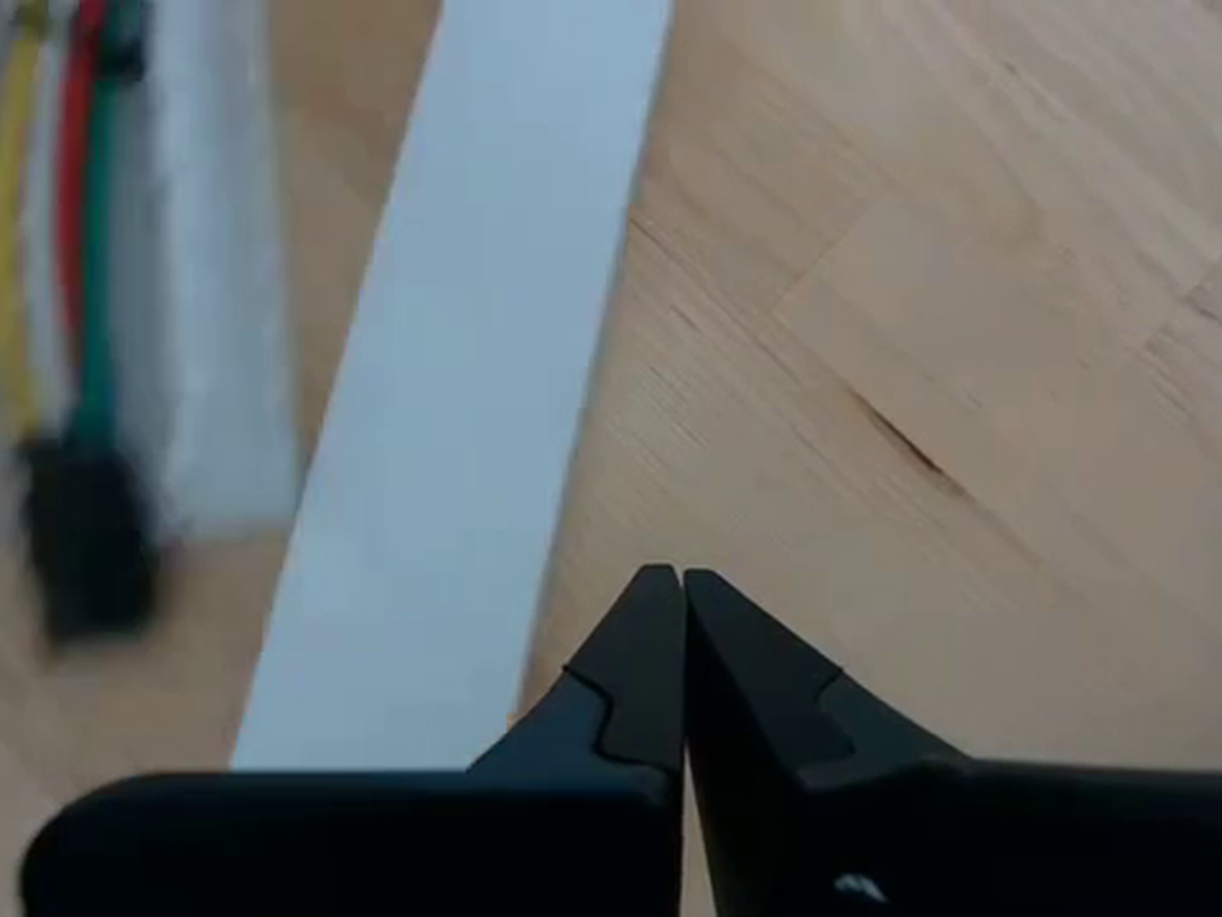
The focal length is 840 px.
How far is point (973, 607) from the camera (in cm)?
15.0
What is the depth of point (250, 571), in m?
0.165
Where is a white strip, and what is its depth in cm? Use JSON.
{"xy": [523, 52], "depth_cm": 18.6}
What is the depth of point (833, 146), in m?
0.174
